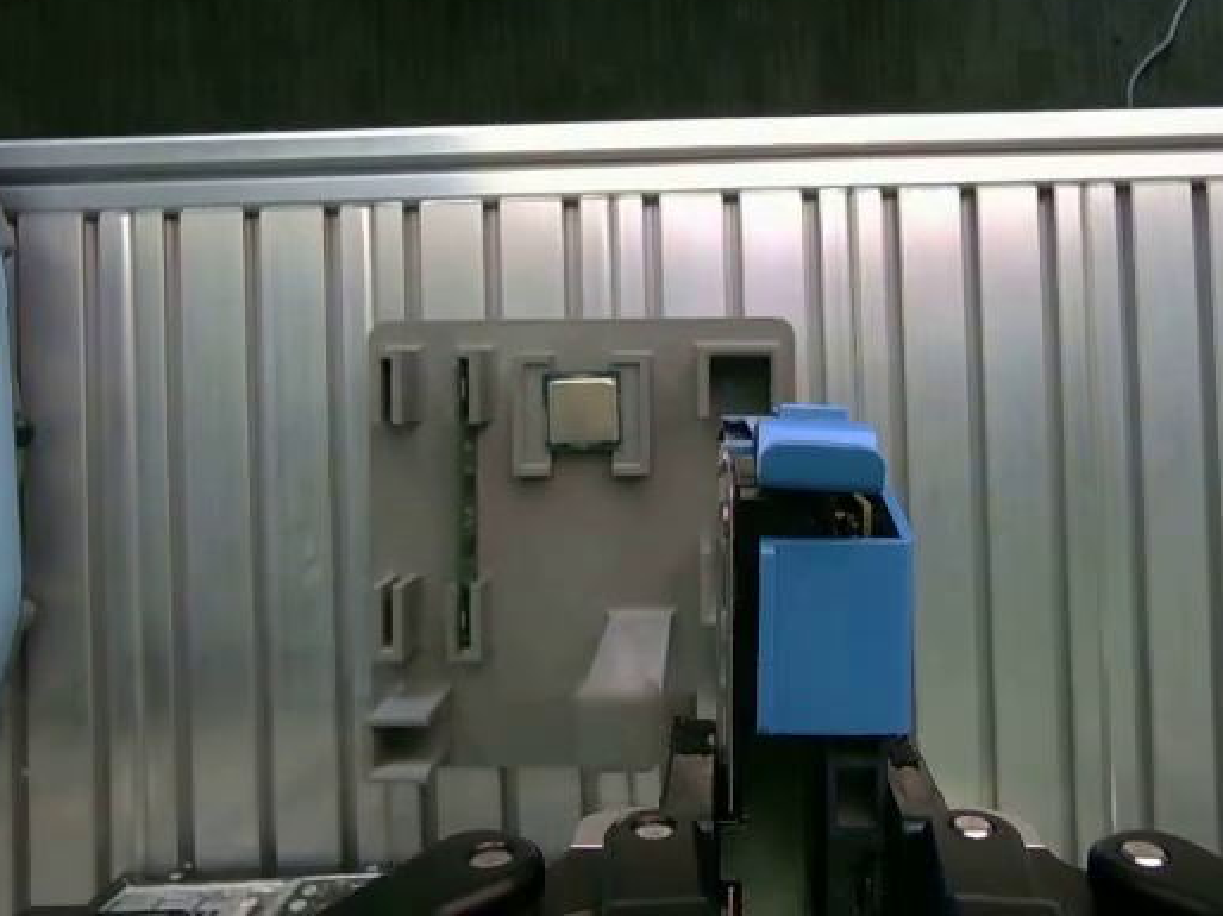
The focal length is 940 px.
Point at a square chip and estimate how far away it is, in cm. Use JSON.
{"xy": [586, 412], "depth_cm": 44.3}
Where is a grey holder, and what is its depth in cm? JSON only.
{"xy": [572, 607], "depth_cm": 45.4}
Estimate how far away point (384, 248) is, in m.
0.46
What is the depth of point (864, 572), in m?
0.12
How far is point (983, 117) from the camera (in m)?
0.47
